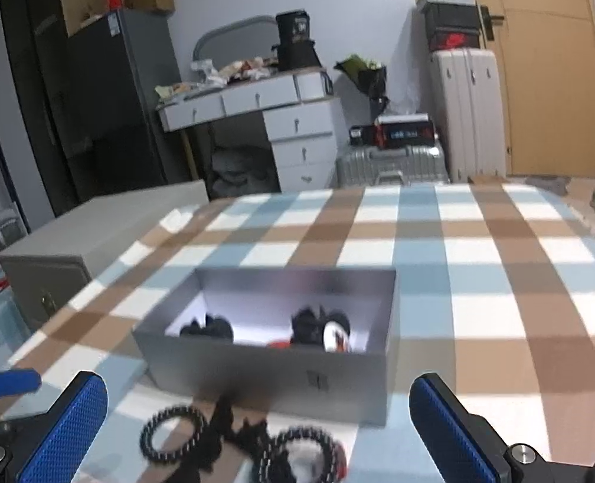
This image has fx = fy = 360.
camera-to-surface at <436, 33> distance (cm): 142
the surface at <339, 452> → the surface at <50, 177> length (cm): 298
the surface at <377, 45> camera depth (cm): 184
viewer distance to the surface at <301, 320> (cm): 25
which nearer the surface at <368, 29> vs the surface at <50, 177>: surface at <368, 29>
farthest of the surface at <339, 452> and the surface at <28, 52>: surface at <28, 52>
